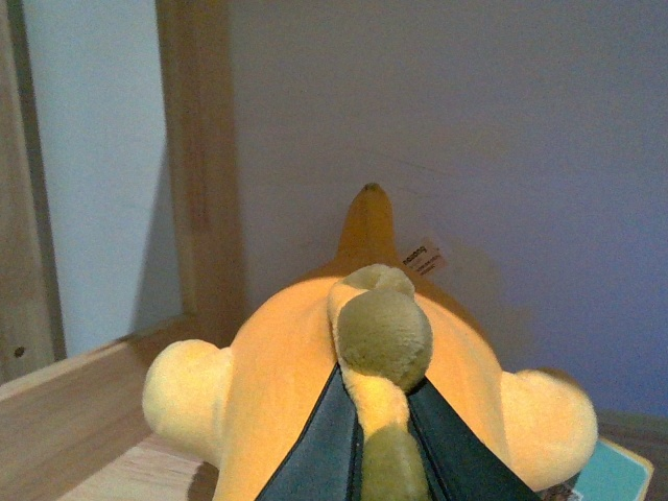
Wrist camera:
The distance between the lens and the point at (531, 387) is 162 mm.
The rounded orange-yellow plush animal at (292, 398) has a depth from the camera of 114 mm.
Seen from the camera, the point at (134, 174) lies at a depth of 484 mm.
